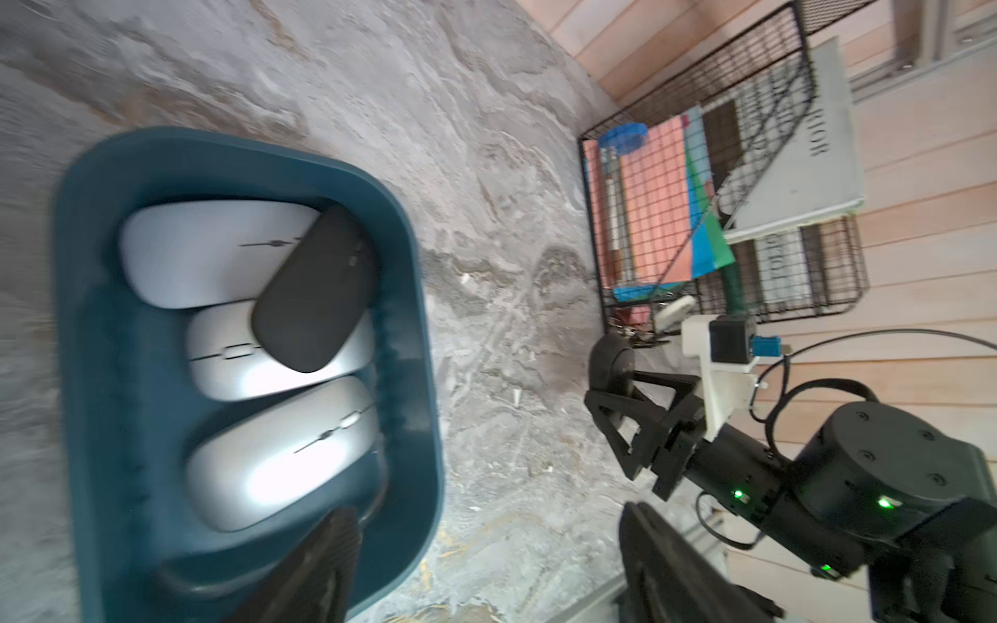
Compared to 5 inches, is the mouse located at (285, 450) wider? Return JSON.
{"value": false}
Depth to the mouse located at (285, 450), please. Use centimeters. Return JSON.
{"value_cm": 21.5}
